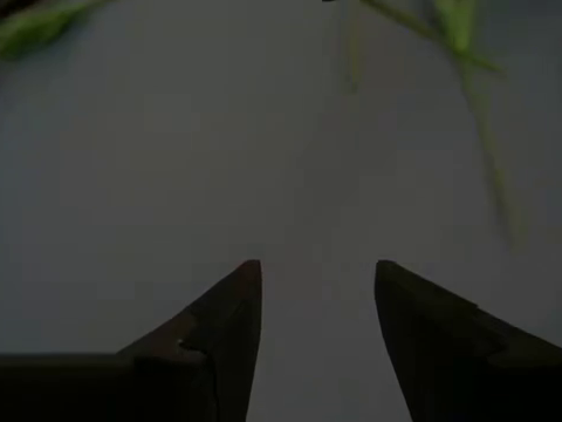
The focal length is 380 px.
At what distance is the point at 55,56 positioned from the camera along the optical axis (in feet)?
1.200

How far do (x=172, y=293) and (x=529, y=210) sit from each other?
339 millimetres

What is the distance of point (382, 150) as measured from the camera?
14.33 inches

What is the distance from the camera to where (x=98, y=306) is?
309 mm

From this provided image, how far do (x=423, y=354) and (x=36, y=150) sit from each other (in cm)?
37.1

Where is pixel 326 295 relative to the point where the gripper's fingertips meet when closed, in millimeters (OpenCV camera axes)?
(27, 53, 215)

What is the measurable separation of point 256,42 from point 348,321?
0.932ft

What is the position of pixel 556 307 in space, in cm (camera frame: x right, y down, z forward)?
(25.0, 8.8, 33.5)

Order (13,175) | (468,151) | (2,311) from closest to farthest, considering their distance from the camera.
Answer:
(2,311) < (13,175) < (468,151)

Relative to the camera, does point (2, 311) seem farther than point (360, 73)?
No

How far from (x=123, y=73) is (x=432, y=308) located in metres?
0.375

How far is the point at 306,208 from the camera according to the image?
0.344 m

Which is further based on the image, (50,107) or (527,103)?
(527,103)

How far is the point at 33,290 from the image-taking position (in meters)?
0.309

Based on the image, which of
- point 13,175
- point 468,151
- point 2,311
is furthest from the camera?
point 468,151

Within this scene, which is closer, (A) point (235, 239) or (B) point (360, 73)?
(A) point (235, 239)

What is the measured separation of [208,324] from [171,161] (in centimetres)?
29.8

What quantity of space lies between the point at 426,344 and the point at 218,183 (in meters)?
0.287

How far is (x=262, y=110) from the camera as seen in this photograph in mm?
366

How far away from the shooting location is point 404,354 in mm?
85

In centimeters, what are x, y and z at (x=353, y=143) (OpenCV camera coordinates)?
(6.9, -6.4, 36.4)

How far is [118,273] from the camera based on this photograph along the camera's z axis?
1.040 feet

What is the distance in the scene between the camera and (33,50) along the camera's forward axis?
36.5 cm

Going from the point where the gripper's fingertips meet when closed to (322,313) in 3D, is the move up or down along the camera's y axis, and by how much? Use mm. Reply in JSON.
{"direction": "down", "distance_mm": 67}

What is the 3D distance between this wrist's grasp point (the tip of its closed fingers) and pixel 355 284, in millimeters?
230

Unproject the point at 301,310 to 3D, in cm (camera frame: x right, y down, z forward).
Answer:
(1.7, 8.4, 32.0)

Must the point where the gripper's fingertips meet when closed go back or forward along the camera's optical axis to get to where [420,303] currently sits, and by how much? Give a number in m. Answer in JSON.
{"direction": "back", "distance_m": 0.032}
